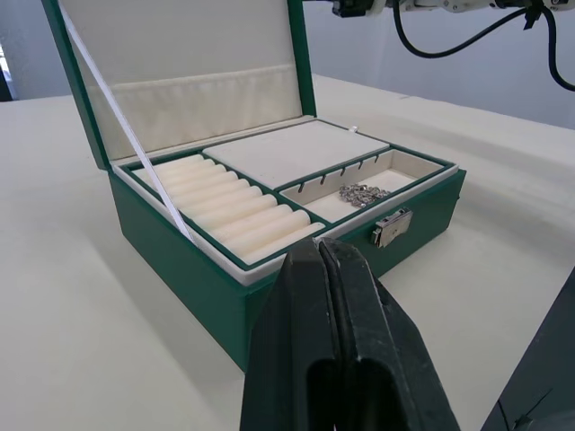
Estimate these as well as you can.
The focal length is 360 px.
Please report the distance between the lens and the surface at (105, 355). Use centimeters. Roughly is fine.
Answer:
19 centimeters
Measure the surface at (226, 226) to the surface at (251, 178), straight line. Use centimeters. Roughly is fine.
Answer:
6 centimeters
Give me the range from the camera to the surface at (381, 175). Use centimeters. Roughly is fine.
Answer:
31 centimeters
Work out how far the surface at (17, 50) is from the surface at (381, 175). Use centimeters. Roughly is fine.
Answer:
107 centimeters
